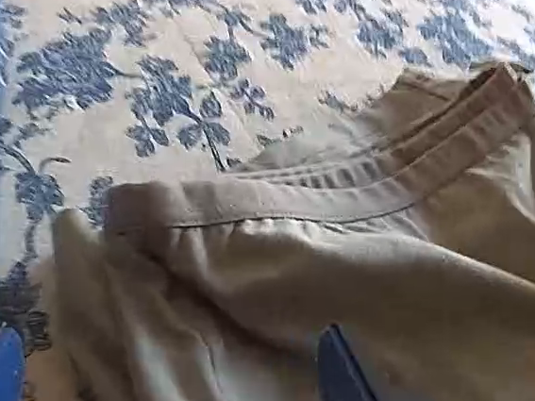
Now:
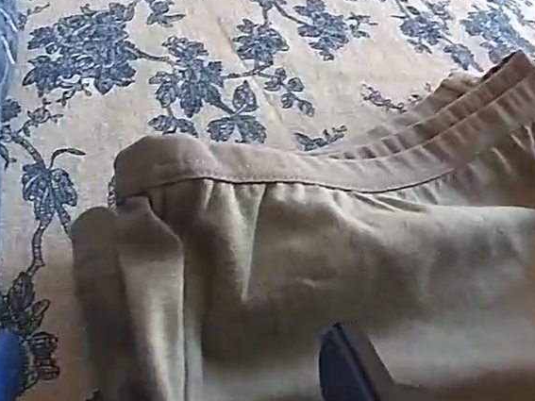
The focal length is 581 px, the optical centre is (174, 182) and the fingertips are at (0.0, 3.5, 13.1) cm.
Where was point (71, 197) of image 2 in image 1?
[58, 198]
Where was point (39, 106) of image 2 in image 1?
[28, 121]
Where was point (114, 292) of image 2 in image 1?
[102, 292]
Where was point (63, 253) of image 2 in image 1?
[53, 245]
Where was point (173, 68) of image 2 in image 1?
[146, 84]
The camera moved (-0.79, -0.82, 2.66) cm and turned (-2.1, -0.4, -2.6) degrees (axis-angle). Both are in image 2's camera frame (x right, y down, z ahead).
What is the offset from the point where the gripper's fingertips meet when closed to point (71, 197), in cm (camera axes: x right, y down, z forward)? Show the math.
Match in image 1: (58, 198)
Lens distortion: small
Corrected for the turn = (58, 198) rotated by (2.1, 0.4, 2.6) degrees = (62, 172)
Shift in y = 172 - 197 = -25 px
Pixels from centre = 172 - 182 = -10 px
Depth = (focal length · move down - pixels from centre · move ahead) / shift = (581 · (-0.82) - (-10) · 2.66) / (-25) = (-476.42 - (-26.6)) / (-25) = -449.82 / (-25) = 18.0 cm
Right of the camera = (x - centre x) · depth / focal length = (71 - 174) · 18.0 / 581 = -3.2 cm
Down from the camera = (y - centre y) · depth / focal length = (197 - 182) · 18.0 / 581 = 0.5 cm
From the fingertips = (right, down, depth) - fingertips = (-3.2, 0.5, 18.0) - (0.0, 3.5, 13.1) = (-3.2, -3.0, 4.9) cm
Between the fingers? no
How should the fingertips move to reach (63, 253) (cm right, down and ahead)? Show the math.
Match in image 1: (53, 245)
Lens distortion: small
Corrected for the turn = (53, 245) rotated by (2.1, 0.4, 2.6) degrees = (55, 218)
Shift in y = 218 - 253 = -35 px
Pixels from centre = 218 - 182 = 36 px
Depth = (focal length · move down - pixels from centre · move ahead) / shift = (581 · (-0.82) - 36 · 2.66) / (-35) = (-476.42 - 95.76) / (-35) = -572.18 / (-35) = 16.3 cm
Right of the camera = (x - centre x) · depth / focal length = (63 - 174) · 16.3 / 581 = -3.1 cm
Down from the camera = (y - centre y) · depth / focal length = (253 - 182) · 16.3 / 581 = 2.0 cm
From the fingertips = (right, down, depth) - fingertips = (-3.1, 2.0, 16.3) - (0.0, 3.5, 13.1) = (-3.1, -1.5, 3.2) cm
Between the fingers? no
